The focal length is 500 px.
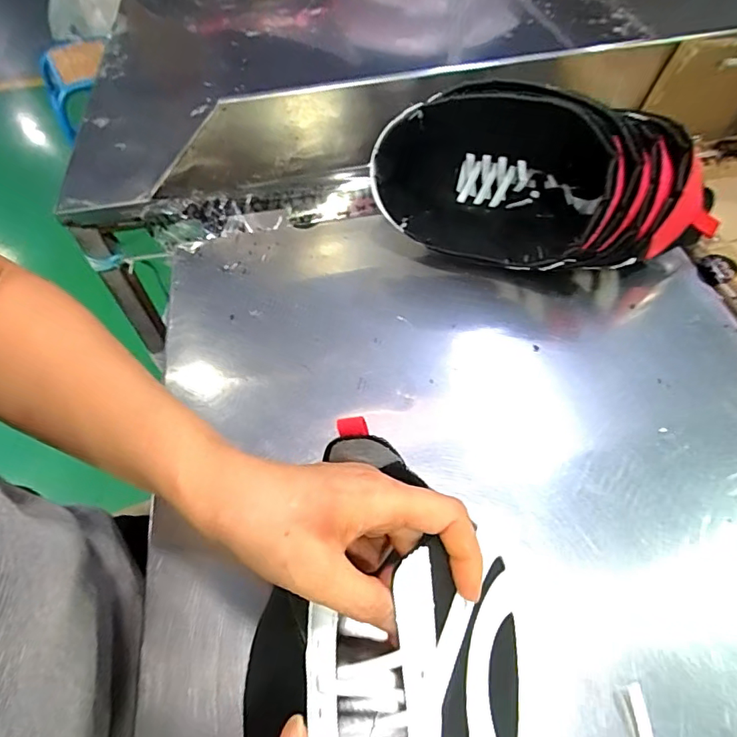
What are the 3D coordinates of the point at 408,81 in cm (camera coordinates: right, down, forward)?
(3.8, -27.0, 47.7)

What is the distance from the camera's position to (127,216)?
1.849 feet

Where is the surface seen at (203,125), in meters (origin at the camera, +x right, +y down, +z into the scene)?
(-0.157, -0.231, 0.484)

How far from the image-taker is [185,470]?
232mm

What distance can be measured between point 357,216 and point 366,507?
382 mm

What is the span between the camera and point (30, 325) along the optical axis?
27.6 centimetres

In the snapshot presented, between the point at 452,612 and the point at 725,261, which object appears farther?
the point at 725,261

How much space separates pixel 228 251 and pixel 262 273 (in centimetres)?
5.0

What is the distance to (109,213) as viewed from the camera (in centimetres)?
55.9

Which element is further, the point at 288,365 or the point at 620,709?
the point at 288,365

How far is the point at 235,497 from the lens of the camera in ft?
0.73

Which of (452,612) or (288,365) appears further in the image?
(288,365)

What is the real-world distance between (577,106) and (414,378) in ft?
0.79

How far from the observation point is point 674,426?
0.37 meters

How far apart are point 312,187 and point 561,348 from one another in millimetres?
319

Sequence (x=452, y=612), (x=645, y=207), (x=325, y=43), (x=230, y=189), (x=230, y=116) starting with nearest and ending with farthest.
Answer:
(x=452, y=612) < (x=645, y=207) < (x=230, y=116) < (x=230, y=189) < (x=325, y=43)

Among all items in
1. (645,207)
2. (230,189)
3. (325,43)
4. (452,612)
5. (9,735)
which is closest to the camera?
(9,735)

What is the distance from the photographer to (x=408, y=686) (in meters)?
0.23

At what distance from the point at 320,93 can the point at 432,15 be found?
1.69m

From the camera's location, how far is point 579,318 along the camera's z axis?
437 millimetres

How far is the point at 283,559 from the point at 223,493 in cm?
4.0

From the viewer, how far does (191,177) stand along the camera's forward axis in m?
0.53

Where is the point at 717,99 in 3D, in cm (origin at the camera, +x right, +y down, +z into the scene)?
(38.3, -29.5, 55.1)
